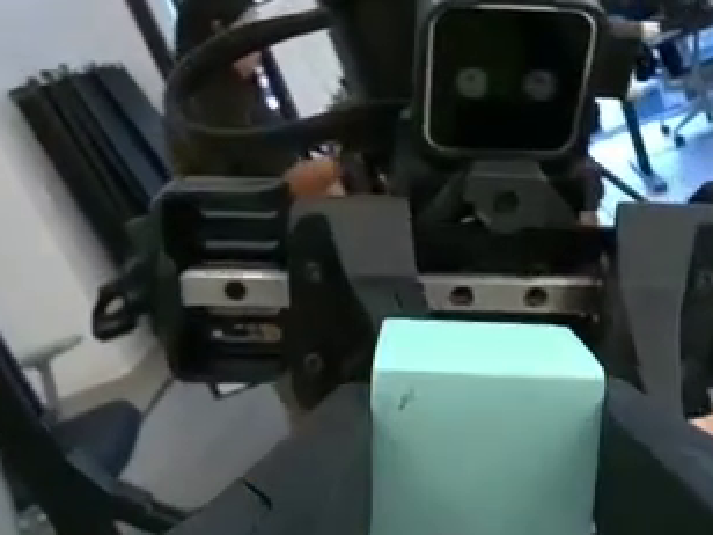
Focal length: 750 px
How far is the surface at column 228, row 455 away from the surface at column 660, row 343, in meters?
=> 2.995
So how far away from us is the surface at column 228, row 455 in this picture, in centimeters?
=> 300.5
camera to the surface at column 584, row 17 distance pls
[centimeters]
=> 18.2
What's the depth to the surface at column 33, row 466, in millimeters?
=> 635
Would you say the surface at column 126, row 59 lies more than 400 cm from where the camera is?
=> Yes.
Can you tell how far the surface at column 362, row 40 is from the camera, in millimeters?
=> 246
